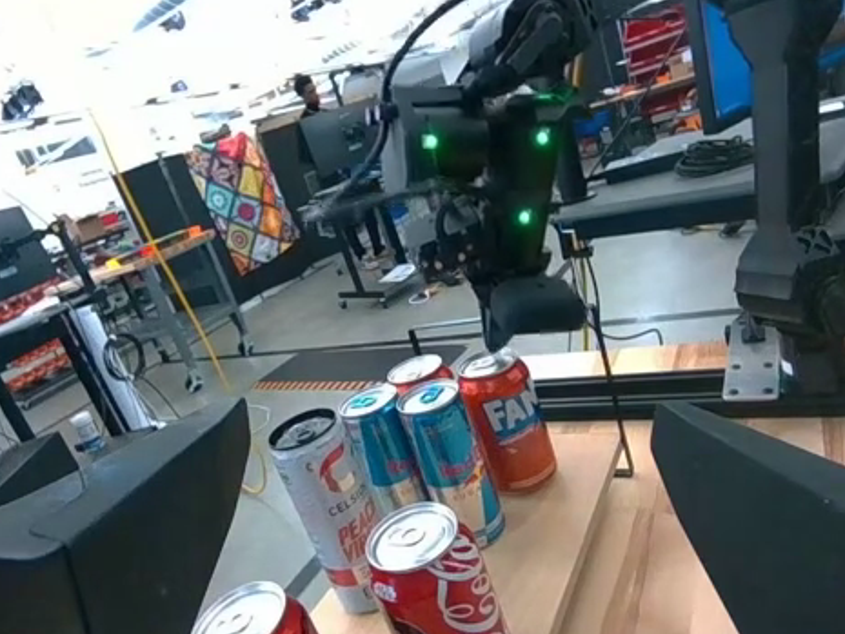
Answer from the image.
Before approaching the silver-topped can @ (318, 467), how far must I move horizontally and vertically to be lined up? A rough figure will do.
left 7 centimeters / down 18 centimeters
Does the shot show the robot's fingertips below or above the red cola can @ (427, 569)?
above
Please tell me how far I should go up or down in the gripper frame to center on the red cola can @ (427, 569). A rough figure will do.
down 17 centimeters
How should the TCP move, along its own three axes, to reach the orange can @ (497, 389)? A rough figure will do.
right 7 centimeters / down 17 centimeters / forward 35 centimeters
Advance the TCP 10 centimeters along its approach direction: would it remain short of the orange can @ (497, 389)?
yep
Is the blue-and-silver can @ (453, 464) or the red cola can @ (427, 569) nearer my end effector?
the red cola can
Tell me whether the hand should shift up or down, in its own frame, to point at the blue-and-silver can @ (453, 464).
down
